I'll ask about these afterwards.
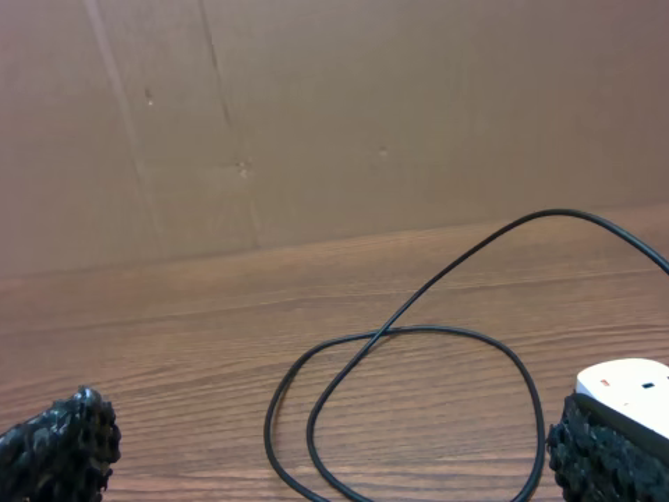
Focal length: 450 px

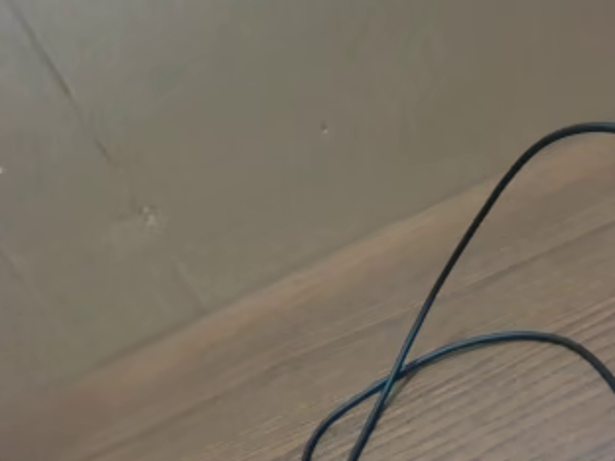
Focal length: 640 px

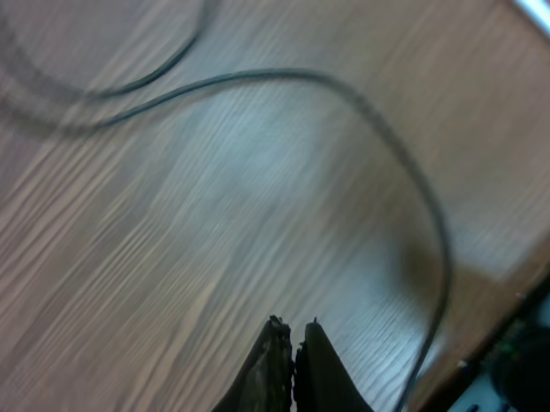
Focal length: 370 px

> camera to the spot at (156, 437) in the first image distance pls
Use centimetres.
Depth: 35.9 centimeters.
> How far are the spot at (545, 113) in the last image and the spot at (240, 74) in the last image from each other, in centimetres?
Looks like 24.2 centimeters.
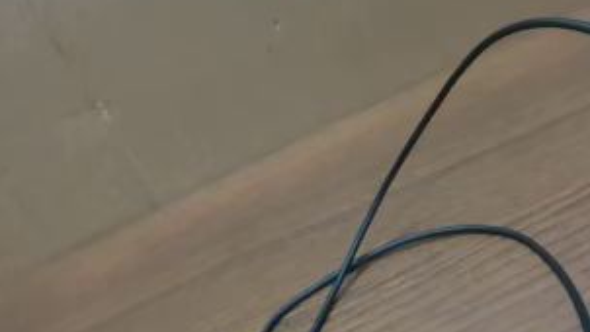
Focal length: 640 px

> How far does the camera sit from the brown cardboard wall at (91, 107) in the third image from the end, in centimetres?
The camera is 59.8 centimeters from the brown cardboard wall at (91, 107) in the third image from the end.
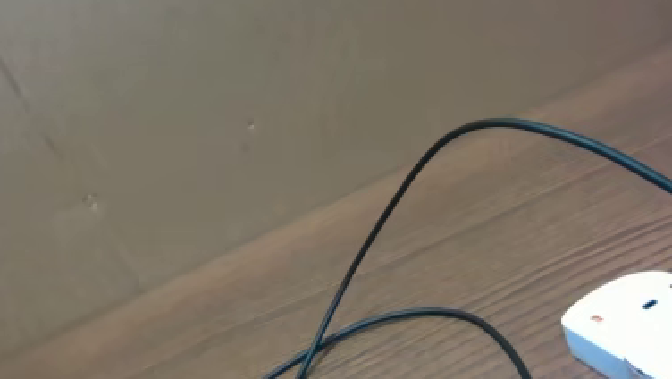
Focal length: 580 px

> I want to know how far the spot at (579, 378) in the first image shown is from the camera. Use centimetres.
31.1 centimeters.
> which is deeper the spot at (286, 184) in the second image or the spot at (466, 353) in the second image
The spot at (286, 184) in the second image, it's more distant.
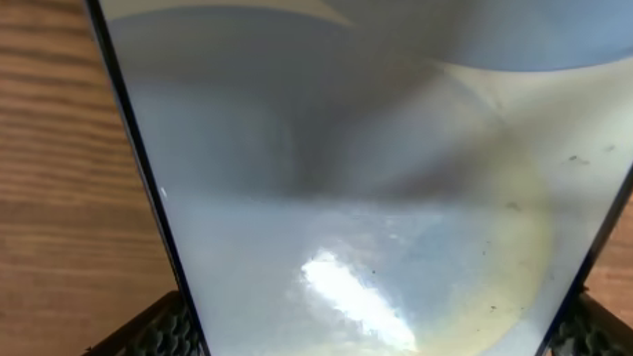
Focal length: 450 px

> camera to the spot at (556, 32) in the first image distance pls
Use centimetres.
Estimated at 51.9 centimeters.
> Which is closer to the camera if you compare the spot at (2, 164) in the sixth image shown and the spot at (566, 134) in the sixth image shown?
That would be the spot at (566, 134) in the sixth image shown.
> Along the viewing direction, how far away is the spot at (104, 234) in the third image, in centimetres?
The spot at (104, 234) in the third image sits about 30.3 centimeters away.
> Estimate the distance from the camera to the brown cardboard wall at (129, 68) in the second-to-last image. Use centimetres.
It's roughly 56.8 centimeters from the lens.
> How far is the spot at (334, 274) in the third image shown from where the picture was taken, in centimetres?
About 29.8 centimeters.
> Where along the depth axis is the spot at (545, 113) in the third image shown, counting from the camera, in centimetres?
27.6 centimeters.
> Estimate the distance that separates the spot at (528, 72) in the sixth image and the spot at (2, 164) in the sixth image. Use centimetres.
13.3 centimeters or so.
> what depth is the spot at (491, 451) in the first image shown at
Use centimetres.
29.9 centimeters, roughly.
